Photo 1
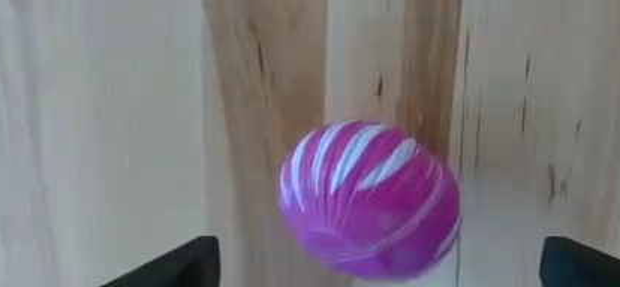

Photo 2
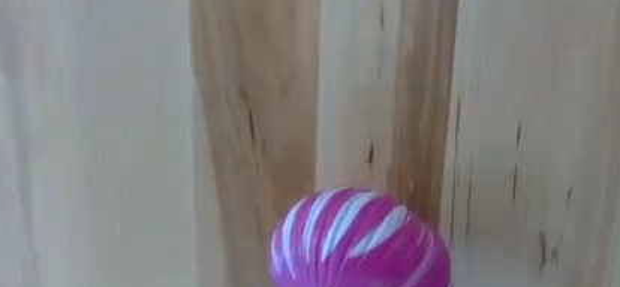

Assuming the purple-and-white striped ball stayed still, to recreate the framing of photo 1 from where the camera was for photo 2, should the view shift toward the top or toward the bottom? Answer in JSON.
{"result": "toward the bottom"}
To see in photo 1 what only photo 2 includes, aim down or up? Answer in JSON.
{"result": "up"}
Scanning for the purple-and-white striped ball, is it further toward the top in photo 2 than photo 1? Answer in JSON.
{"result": "no"}
